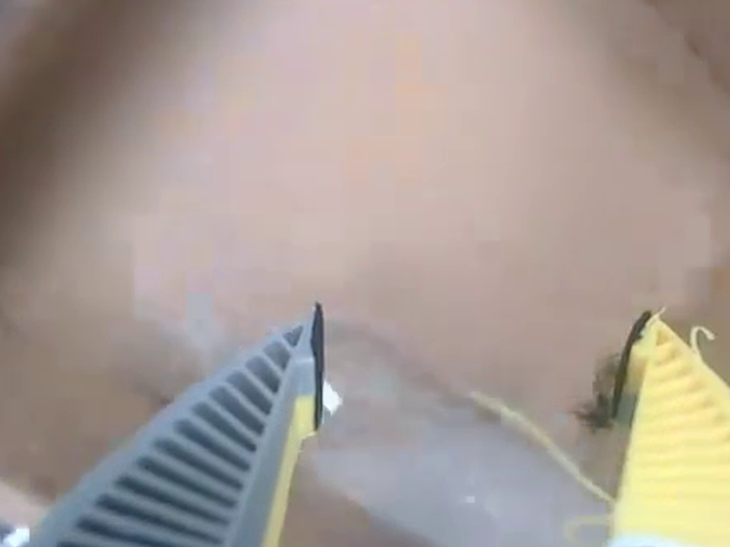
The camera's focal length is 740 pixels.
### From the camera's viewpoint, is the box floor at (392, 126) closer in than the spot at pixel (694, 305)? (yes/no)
yes

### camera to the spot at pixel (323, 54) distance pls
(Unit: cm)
Estimated at 16.8cm.

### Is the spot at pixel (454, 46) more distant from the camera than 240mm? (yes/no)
no

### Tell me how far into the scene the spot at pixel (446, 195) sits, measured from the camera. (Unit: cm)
18.3cm from the camera.

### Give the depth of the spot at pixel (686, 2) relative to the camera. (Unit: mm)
I'd estimate 180mm.

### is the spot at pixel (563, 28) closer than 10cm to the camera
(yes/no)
no

